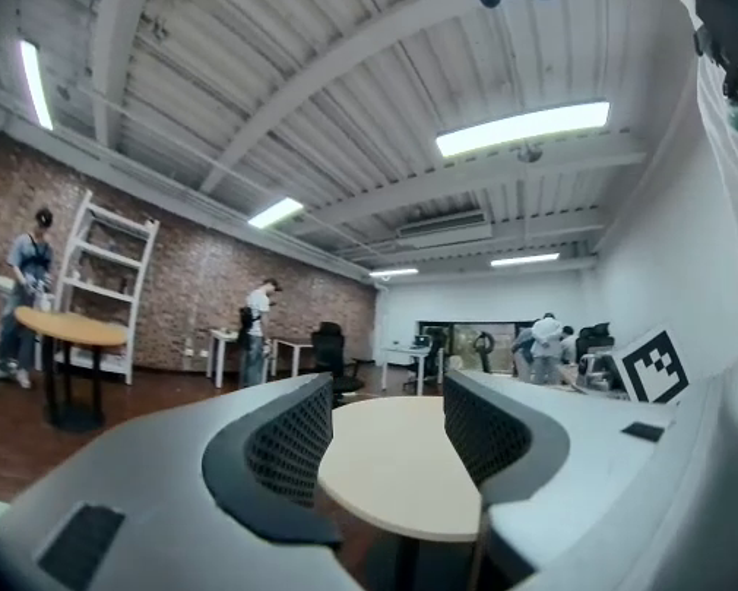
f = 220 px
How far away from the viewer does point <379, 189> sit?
2878 mm
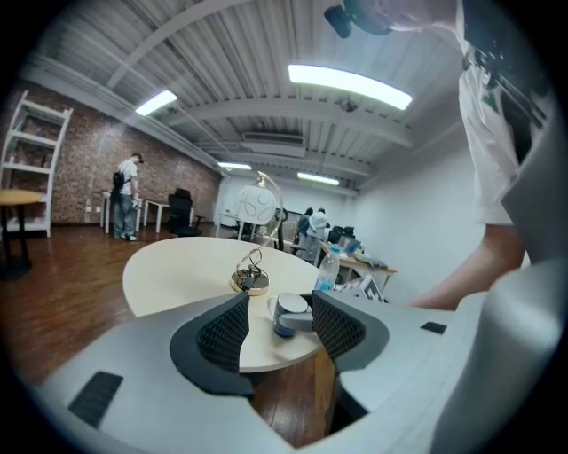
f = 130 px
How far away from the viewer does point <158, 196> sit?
3197 mm
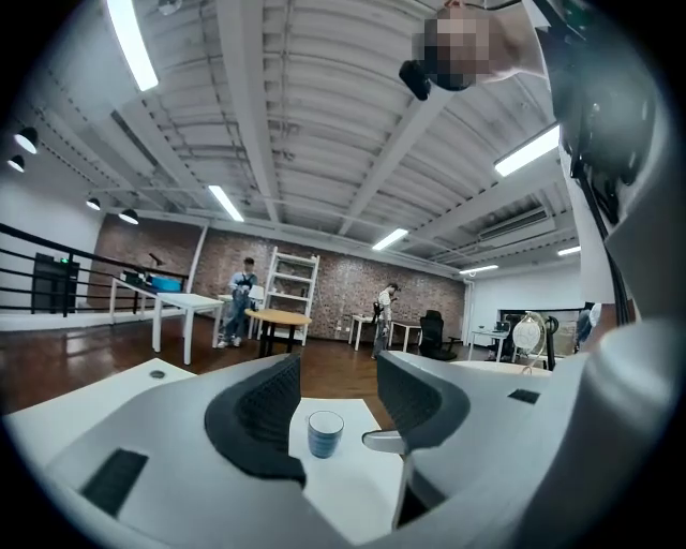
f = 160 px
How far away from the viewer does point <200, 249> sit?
3620 mm
